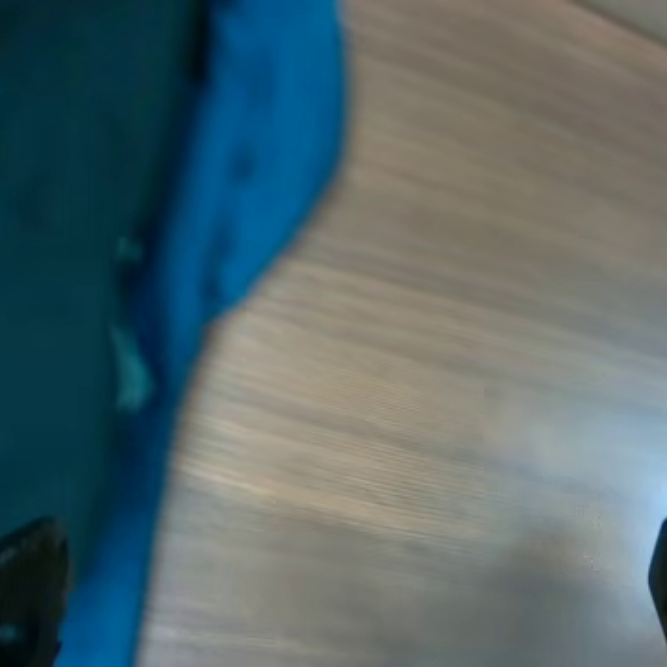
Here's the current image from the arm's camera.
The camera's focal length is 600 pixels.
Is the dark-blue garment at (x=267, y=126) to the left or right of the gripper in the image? Left.
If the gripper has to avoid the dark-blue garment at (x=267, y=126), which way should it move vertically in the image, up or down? Down.
